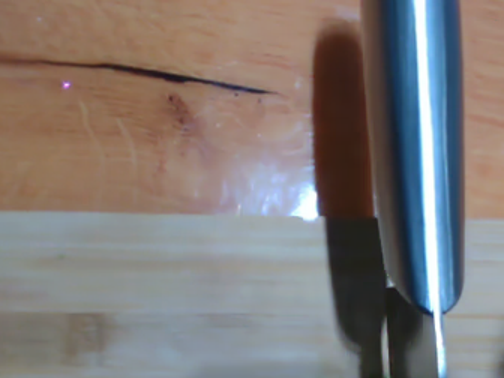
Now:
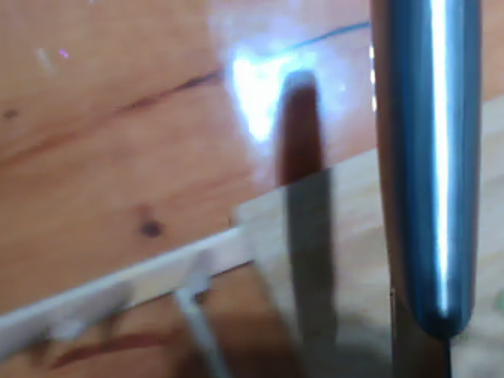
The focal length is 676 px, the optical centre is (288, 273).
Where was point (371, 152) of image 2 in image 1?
[58, 218]
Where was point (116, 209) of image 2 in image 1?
out of view
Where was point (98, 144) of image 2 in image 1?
out of view
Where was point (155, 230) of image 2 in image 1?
out of view
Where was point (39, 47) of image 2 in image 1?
out of view
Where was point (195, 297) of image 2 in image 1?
out of view
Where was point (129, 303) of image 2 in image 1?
out of view
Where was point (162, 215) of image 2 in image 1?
out of view
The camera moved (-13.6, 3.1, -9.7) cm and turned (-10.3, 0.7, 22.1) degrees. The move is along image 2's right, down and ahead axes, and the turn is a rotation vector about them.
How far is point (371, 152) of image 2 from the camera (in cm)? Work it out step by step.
Same point in image 1: (58, 218)
Lens distortion: small
Corrected for the turn = (58, 218) rotated by (10.3, -0.7, -22.1) degrees = (17, 191)
Shift in x = 17 − 371 = -354 px
Pixels from centre = 17 − 288 = -271 px
Depth = (focal length × move right − pixels from centre × move ahead) / shift = (676 × (-13.6) − (-271) × (-9.7)) / (-354) = (-9193.6 − 2628.7) / (-354) = -11822.3 / (-354) = 33.4 cm
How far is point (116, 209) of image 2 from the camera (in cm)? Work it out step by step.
Same point in image 1: out of view, so can't triangulate
Estimated depth ≈ 34.8 cm
